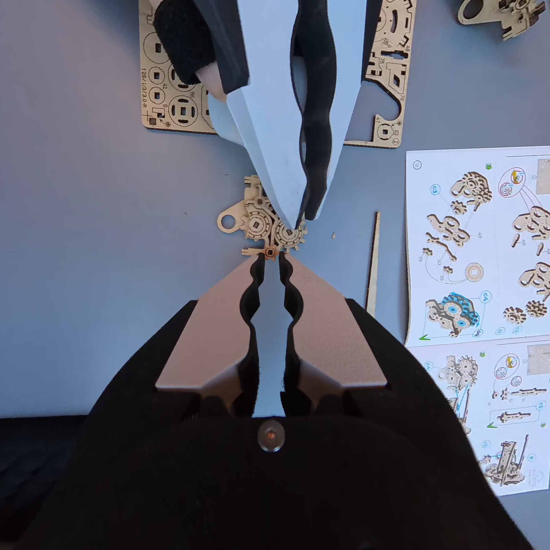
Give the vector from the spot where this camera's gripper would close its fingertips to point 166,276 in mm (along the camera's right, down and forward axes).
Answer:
(-79, 14, 18)

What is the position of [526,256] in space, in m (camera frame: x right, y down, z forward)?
(0.198, -0.014, 0.182)

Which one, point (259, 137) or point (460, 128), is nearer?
point (259, 137)

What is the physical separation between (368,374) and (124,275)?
17.3cm

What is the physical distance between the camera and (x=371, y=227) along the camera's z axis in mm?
177

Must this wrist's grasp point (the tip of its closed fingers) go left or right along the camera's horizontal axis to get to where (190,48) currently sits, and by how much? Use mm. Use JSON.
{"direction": "left", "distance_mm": 31}

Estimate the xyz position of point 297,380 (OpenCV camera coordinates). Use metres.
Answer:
(0.007, 0.034, 0.073)

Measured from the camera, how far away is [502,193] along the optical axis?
0.179 meters

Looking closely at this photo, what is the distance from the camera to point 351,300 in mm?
95

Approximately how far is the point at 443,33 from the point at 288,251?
18.7 centimetres

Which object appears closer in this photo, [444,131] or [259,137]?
[259,137]

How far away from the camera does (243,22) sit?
0.227 ft

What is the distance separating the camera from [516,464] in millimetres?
212

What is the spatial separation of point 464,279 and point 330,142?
157 millimetres

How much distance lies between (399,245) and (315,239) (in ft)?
0.218

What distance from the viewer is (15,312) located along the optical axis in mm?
167

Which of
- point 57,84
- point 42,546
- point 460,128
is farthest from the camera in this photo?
point 460,128

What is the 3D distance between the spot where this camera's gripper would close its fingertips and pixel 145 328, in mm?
113

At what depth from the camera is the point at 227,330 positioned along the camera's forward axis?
0.081 m

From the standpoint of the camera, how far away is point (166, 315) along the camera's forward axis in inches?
6.87

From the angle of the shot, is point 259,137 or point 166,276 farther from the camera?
point 166,276

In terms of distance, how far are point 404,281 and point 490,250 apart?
0.232 ft

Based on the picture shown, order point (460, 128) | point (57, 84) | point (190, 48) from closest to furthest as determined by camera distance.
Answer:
point (190, 48) < point (57, 84) < point (460, 128)

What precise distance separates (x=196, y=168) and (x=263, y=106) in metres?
0.097

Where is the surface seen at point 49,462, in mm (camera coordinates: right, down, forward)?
(-159, 132, 163)

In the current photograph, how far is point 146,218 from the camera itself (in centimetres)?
16.5

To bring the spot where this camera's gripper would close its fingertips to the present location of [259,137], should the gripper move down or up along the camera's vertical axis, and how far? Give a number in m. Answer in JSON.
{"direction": "up", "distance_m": 0.040}
